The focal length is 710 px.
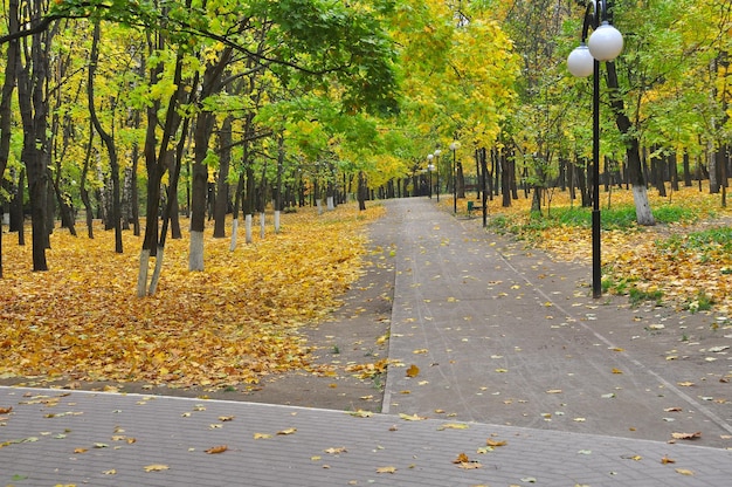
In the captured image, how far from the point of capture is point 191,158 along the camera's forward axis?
2956 centimetres

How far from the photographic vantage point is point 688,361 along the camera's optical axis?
7645mm

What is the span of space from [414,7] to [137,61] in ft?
59.3

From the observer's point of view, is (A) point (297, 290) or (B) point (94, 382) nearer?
(B) point (94, 382)

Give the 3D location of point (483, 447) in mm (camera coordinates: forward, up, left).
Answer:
(5020, -1435, -827)

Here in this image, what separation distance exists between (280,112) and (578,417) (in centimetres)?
947

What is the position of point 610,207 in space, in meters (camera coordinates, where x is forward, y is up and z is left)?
(28.39, 1.42, -9.75)

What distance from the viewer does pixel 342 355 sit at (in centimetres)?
922

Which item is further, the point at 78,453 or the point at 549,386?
the point at 549,386

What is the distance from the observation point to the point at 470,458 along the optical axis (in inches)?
188

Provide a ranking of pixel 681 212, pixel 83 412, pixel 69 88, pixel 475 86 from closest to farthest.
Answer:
pixel 83 412 → pixel 475 86 → pixel 681 212 → pixel 69 88

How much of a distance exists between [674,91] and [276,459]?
24729mm

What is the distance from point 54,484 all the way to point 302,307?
865 centimetres

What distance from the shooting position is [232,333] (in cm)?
1081

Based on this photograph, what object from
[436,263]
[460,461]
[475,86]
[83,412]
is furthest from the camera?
[436,263]

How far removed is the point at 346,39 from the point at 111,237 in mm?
25722

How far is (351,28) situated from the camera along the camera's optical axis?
32.3 ft

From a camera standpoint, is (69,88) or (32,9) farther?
(69,88)

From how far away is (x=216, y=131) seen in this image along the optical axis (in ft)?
62.1

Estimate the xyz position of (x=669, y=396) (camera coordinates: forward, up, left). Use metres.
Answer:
(6.46, -1.38, -2.75)

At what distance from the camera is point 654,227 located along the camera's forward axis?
19438 mm

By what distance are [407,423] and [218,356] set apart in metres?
4.09

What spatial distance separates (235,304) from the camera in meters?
13.4
